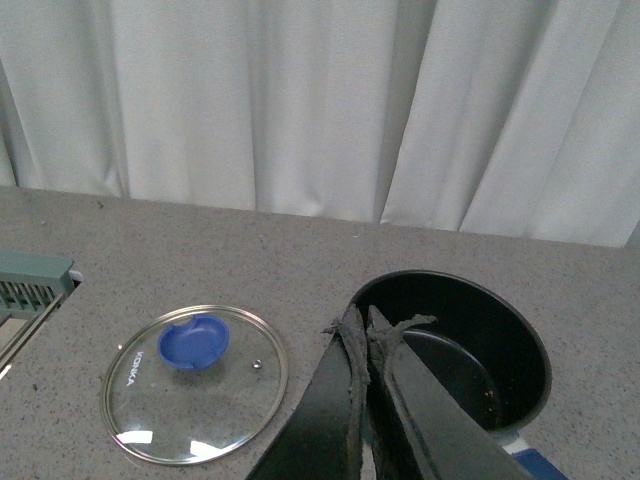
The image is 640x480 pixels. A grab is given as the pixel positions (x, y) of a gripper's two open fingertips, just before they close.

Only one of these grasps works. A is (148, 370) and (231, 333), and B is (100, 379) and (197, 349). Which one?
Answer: A

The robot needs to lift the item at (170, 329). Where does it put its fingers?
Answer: [[150, 372], [241, 349]]

